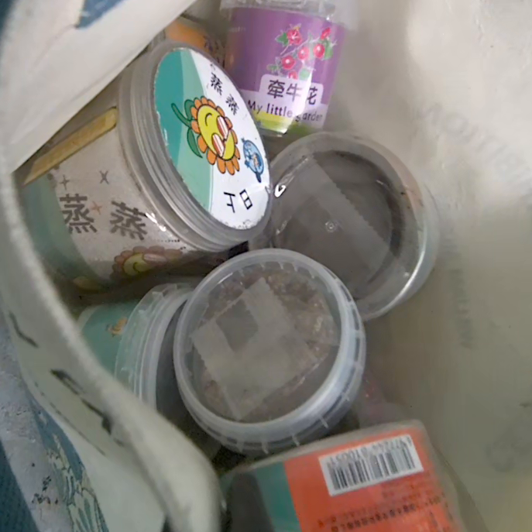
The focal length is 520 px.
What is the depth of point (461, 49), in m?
0.246
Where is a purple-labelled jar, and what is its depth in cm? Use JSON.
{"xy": [290, 18], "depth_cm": 24.3}
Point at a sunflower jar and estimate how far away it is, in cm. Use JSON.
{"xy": [150, 180], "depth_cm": 20.3}
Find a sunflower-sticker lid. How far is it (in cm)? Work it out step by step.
Position in the image: (212, 135)
Edge pixels: (171, 52), (252, 227)
Apparent span = √((252 - 171)² + (227 - 52)²) = 193 px
Real span ≈ 7.5 cm
Depth = focal length · real span / apparent span = 520 · 7.5 / 193 = 20.2 cm
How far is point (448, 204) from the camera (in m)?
0.267
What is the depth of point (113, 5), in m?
0.107
